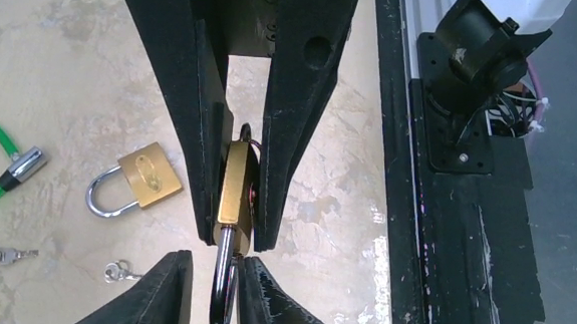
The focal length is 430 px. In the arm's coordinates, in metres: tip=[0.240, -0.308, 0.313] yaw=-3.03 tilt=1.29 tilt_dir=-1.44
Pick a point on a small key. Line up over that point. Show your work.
Small key: pixel (118, 272)
Where the gripper would land: (214, 262)
Error right in the image ≈ -0.129 m
Error up in the image ≈ 0.076 m (measured in the arm's xy plane; from this camera angle, the point appears below the landing spot)
Image right, in the arm's axes = (cos(yaw), sin(yaw)) = (cos(-3.03), sin(-3.03)) = (-0.994, -0.111)
Image up, in the arm's axes = (-sin(yaw), cos(yaw)) = (0.111, -0.994)
Move = error right × image right + error up × image up = -0.129 × (-0.994, -0.111) + 0.076 × (0.111, -0.994) = (0.137, -0.061) m
Goal = tip + move = (0.240, -0.308) + (0.137, -0.061) = (0.377, -0.369) m
Length of the move = √(0.137² + (-0.061)²) = 0.150 m
Already lined up (within 0.02 m)? 0.150 ≥ 0.02, so no
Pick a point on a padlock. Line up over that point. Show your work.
Padlock: pixel (146, 165)
Where the gripper would land: (214, 262)
Error right in the image ≈ -0.107 m
Error up in the image ≈ 0.192 m
Image right, in the arm's axes = (cos(yaw), sin(yaw)) = (cos(-3.03), sin(-3.03)) = (-0.994, -0.111)
Image up, in the arm's axes = (-sin(yaw), cos(yaw)) = (0.111, -0.994)
Move = error right × image right + error up × image up = -0.107 × (-0.994, -0.111) + 0.192 × (0.111, -0.994) = (0.128, -0.179) m
Goal = tip + move = (0.240, -0.308) + (0.128, -0.179) = (0.368, -0.487) m
Length of the move = √(0.128² + (-0.179)²) = 0.220 m
Already lined up (within 0.02 m)? 0.220 ≥ 0.02, so no
